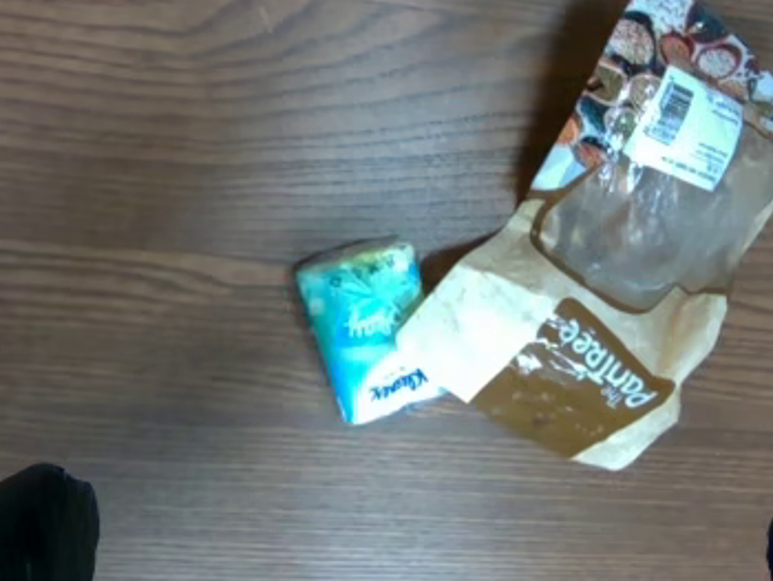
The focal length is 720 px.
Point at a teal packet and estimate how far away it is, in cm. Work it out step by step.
Location: (358, 283)
Endpoints: (348, 246), (402, 408)
Size in pixels = √((402 - 348)² + (408 - 246)²) = 171 px
Physical size ≈ 7.6 cm
Depth = focal length · physical size / size in pixels = 720 · 7.6 / 171 = 32.0 cm
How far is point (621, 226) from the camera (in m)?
0.317
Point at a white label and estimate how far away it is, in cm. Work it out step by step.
Location: (681, 142)
Endpoints: (668, 172), (710, 88)
Size in pixels = √((710 - 668)² + (172 - 88)²) = 94 px
Physical size ≈ 3.8 cm
Depth = focal length · physical size / size in pixels = 720 · 3.8 / 94 = 29.1 cm
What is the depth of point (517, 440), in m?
0.362
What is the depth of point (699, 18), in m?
0.281
